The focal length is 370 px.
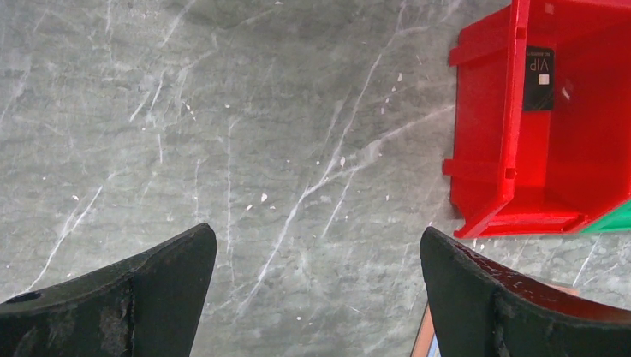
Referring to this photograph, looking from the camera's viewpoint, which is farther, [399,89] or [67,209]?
[399,89]

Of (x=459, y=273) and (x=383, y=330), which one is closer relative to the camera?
(x=459, y=273)

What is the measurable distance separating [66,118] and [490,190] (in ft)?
0.955

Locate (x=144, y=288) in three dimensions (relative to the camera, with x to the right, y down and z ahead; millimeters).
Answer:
(-42, 27, 93)

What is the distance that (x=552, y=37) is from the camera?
0.301 m

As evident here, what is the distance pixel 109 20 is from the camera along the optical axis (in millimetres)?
252

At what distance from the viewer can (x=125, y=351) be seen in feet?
0.277

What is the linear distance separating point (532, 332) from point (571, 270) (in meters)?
0.365

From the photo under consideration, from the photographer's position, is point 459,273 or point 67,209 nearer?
point 459,273

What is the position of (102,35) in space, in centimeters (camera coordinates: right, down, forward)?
(-14.1, -9.5, 25.2)

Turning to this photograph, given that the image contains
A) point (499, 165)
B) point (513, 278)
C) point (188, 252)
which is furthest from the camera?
point (499, 165)

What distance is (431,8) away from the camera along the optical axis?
0.980ft

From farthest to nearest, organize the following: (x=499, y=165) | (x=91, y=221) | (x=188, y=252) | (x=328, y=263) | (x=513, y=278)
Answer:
1. (x=328, y=263)
2. (x=91, y=221)
3. (x=499, y=165)
4. (x=188, y=252)
5. (x=513, y=278)

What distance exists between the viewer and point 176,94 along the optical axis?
264mm

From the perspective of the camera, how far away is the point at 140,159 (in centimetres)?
26.2

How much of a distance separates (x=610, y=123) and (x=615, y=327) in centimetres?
29.5

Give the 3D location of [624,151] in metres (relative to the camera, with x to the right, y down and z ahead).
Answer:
(0.224, -0.020, 0.255)

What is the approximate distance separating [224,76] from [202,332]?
19.2 cm

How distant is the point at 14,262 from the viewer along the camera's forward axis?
0.824ft

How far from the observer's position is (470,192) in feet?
0.921

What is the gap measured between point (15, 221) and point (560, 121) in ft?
1.392

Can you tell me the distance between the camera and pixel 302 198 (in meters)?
0.289

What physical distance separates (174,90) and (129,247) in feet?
0.379
